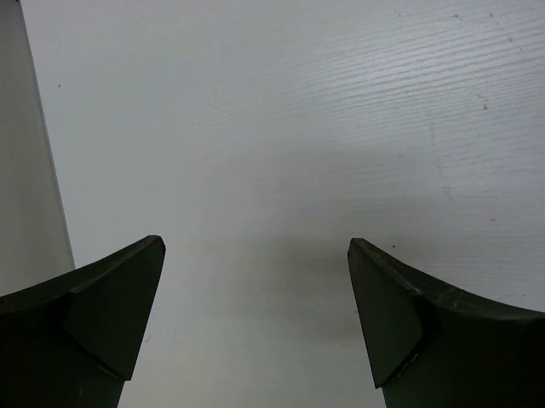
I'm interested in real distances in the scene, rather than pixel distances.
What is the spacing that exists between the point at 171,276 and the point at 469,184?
263 millimetres

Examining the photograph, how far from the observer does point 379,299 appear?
0.356ft

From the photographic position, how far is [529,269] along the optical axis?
0.707 feet

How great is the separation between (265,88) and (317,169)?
0.075m

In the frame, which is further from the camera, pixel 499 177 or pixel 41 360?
pixel 499 177

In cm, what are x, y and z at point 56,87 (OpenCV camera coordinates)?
(-21.4, -12.3, 33.8)

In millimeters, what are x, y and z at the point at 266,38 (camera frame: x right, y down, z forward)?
(1, -128, 252)

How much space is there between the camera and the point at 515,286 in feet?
0.721

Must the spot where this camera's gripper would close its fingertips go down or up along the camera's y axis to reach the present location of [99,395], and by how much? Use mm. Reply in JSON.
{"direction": "down", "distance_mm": 38}

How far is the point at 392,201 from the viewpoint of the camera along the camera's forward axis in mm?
239

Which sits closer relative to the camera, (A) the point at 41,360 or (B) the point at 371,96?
(A) the point at 41,360

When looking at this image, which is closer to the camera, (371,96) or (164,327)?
(371,96)

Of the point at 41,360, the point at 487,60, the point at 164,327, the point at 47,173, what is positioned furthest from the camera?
the point at 47,173

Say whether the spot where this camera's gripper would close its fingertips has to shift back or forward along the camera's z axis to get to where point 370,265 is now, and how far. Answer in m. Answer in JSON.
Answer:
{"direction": "back", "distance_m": 0.031}

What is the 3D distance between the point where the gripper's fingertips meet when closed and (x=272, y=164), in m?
0.129

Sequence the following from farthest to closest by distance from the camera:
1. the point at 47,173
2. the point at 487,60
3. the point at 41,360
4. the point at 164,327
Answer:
the point at 47,173 → the point at 164,327 → the point at 487,60 → the point at 41,360

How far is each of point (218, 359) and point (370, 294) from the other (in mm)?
248

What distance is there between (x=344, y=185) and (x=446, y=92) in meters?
0.090

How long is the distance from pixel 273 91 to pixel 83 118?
0.664ft

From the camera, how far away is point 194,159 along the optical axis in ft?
0.960

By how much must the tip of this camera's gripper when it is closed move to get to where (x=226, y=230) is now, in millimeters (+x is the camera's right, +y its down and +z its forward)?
(-30, 4, 144)

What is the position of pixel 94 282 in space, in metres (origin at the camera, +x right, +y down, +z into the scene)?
(-0.048, 0.021, 0.092)

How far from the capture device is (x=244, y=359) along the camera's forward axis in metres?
0.310

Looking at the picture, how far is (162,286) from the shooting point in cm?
33.1

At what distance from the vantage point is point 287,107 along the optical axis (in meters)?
0.255

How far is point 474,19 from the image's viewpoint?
20.4cm

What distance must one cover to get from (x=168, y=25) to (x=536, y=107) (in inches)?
10.84
